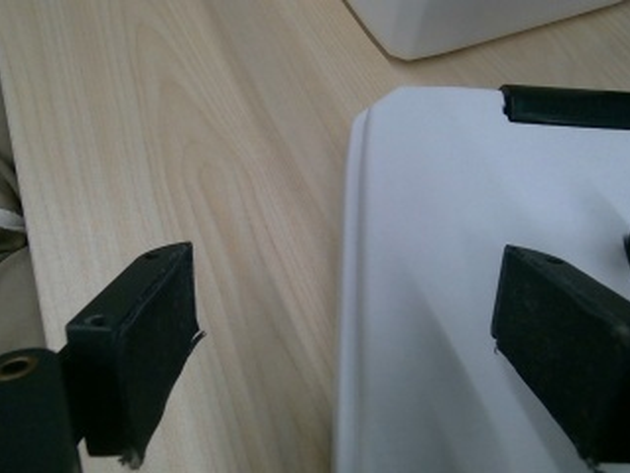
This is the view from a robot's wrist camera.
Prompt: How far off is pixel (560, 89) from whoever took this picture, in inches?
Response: The camera is 6.5 in from pixel (560, 89).

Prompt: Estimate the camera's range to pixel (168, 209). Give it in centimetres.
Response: 16.8 cm.

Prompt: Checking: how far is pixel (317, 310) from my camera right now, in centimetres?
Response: It's 15.4 cm away.

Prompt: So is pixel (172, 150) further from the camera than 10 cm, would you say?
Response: Yes

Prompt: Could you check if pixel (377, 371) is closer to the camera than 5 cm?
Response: No

